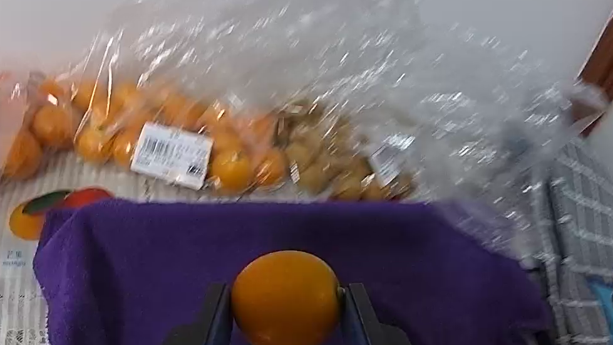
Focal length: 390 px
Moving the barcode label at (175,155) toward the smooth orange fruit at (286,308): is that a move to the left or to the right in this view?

Right.

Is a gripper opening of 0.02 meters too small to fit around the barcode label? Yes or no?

Yes.

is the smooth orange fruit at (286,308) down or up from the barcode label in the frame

Down.

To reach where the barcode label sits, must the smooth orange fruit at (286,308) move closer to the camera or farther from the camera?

Farther.

